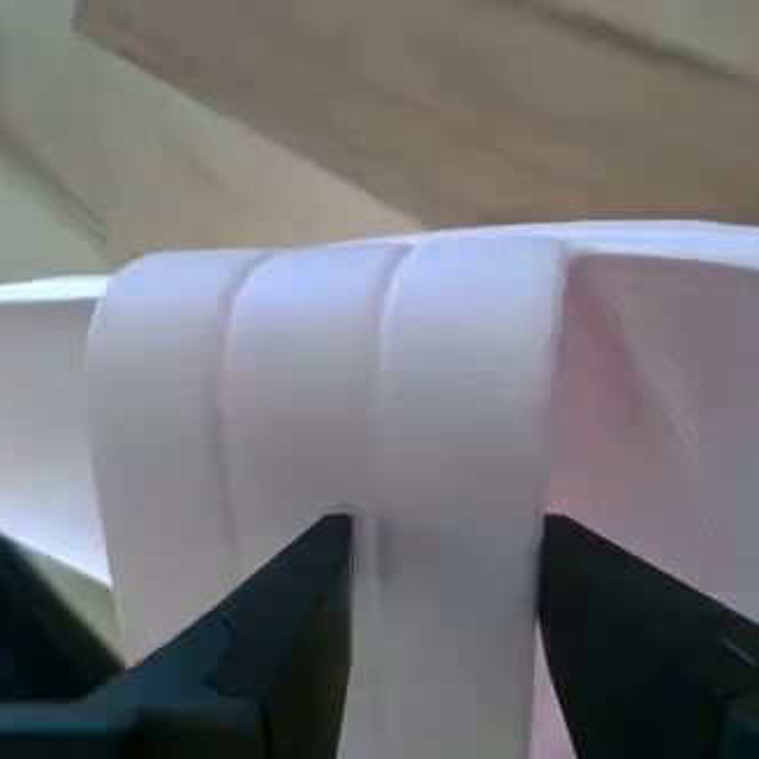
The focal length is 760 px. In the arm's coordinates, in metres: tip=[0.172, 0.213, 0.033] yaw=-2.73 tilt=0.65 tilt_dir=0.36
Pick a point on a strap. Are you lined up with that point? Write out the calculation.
Strap: pixel (433, 463)
Spot straight below the gripper: (451, 546)
Error right in the picture ≈ -0.001 m
Error up in the picture ≈ 0.013 m
Picture right, in the arm's axes = (cos(yaw), sin(yaw)) = (cos(-2.73), sin(-2.73)) = (-0.916, -0.400)
Picture up, in the arm's axes = (-sin(yaw), cos(yaw)) = (0.400, -0.916)
Move = error right * picture right + error up * picture up = -0.001 * (-0.916, -0.400) + 0.013 * (0.400, -0.916) = (0.006, -0.012) m
Goal = tip + move = (0.172, 0.213) + (0.006, -0.012) = (0.178, 0.201) m
Distance to move = sqrt(0.006^2 + (-0.012)^2) = 0.013 m
Lined up (within 0.02 m)? 0.013 < 0.02, so yes
